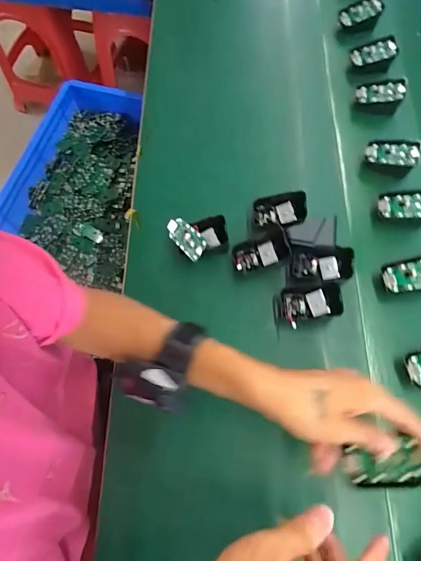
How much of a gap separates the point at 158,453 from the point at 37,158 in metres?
0.811

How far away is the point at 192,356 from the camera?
349 mm

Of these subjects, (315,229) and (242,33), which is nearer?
(315,229)

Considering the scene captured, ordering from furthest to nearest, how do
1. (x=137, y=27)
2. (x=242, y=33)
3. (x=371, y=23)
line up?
(x=137, y=27) → (x=242, y=33) → (x=371, y=23)

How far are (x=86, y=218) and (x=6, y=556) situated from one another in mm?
734

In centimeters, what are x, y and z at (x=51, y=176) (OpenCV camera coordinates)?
(-39.5, -26.0, 92.2)

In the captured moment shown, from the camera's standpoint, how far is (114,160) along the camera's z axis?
3.178 ft

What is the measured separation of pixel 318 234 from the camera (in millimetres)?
456

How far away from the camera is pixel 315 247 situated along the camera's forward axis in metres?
0.465

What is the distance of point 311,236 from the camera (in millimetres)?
460

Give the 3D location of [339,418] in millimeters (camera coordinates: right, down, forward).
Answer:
(107, 114, 318)

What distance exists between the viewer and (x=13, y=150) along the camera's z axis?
1.597m

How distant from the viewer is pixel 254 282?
1.603 ft

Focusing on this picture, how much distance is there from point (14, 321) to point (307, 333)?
0.342m

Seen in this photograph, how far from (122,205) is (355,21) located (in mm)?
615

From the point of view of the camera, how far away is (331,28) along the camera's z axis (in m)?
0.688

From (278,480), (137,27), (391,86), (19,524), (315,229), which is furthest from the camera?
(137,27)

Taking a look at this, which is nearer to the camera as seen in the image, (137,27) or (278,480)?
(278,480)

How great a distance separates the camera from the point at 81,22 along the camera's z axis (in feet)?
4.784

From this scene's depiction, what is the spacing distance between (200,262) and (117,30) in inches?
42.51

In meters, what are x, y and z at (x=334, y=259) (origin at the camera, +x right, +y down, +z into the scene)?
(0.152, -0.027, 0.466)

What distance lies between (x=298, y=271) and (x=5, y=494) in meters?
0.369
